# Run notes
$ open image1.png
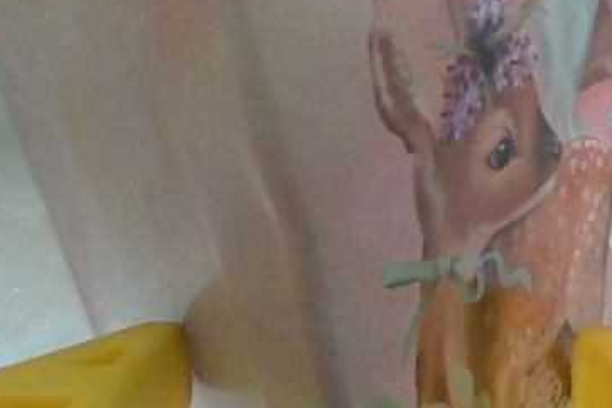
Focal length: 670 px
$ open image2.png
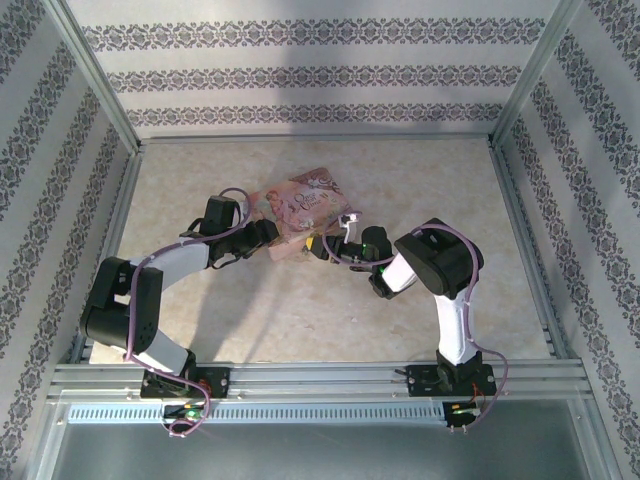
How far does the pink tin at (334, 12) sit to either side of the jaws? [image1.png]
0.4 centimeters left

